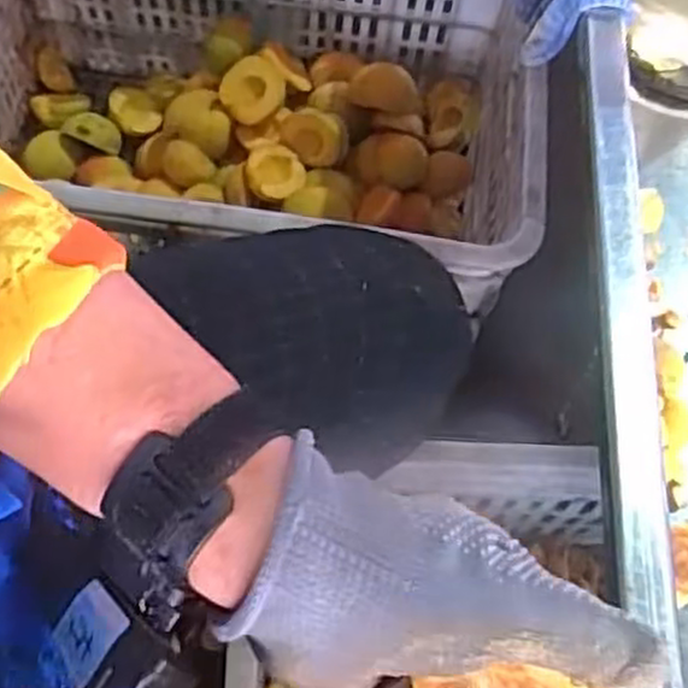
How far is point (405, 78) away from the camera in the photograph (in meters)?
0.801

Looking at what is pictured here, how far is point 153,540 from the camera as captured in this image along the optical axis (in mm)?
261

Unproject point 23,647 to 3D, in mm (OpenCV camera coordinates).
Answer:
(-118, 110, 323)

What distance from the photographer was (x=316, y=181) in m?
0.811

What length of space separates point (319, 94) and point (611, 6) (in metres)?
0.453

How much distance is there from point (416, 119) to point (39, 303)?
62.1 centimetres

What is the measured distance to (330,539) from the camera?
0.837ft

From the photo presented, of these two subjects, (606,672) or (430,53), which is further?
(430,53)

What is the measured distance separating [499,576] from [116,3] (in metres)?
0.791

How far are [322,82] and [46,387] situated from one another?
2.161ft

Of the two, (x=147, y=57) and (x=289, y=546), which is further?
(x=147, y=57)

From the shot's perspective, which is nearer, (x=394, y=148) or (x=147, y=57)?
(x=394, y=148)

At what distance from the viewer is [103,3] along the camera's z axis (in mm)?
863

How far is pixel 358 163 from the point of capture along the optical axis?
31.84 inches

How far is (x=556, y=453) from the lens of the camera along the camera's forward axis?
1.762ft

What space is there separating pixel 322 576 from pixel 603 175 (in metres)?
0.248

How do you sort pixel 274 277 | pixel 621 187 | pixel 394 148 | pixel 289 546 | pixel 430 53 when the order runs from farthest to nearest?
pixel 430 53, pixel 394 148, pixel 274 277, pixel 621 187, pixel 289 546

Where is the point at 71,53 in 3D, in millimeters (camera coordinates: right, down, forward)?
(-312, -333, 939)

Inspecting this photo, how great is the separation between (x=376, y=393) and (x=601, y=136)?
16.9 centimetres

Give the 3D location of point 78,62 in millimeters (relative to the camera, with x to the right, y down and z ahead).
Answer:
(-308, -328, 952)

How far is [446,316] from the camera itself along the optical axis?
0.462m

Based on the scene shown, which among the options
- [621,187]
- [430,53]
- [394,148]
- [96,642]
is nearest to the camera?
[96,642]

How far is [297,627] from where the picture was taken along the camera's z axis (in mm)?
259
